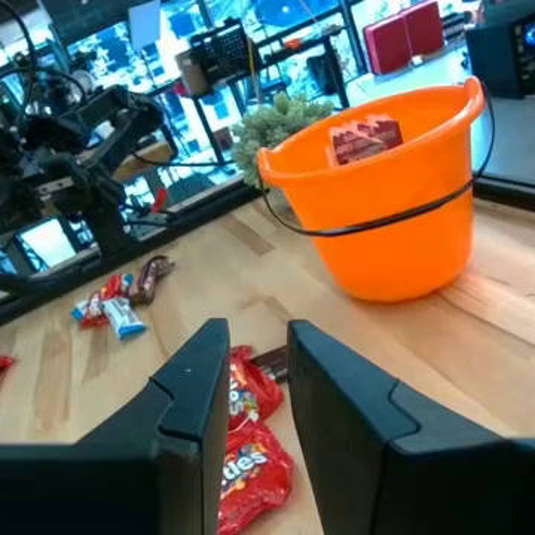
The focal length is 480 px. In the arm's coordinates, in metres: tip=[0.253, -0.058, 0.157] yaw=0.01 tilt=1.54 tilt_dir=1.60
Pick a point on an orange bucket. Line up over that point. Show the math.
Orange bucket: pixel (388, 193)
Going straight down, the gripper lands: below the image
Error right in the image ≈ 0.082 m
Error up in the image ≈ 0.217 m
Image right, in the arm's axes = (cos(yaw), sin(yaw)) = (cos(0.01), sin(0.01)) = (1.000, 0.010)
Image up, in the arm's axes = (-sin(yaw), cos(yaw)) = (-0.010, 1.000)
Move = error right × image right + error up × image up = 0.082 × (1.000, 0.010) + 0.217 × (-0.010, 1.000) = (0.080, 0.218) m
Goal = tip + move = (0.253, -0.058) + (0.080, 0.218) = (0.333, 0.160) m
Length of the move = √(0.080² + 0.218²) = 0.232 m
Already lined up (within 0.02 m)? 0.232 ≥ 0.02, so no
